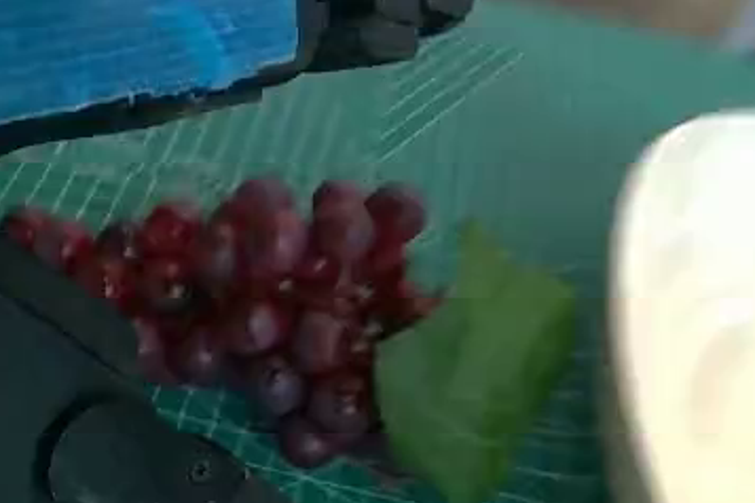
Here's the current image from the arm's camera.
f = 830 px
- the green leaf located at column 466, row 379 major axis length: 63 millimetres.
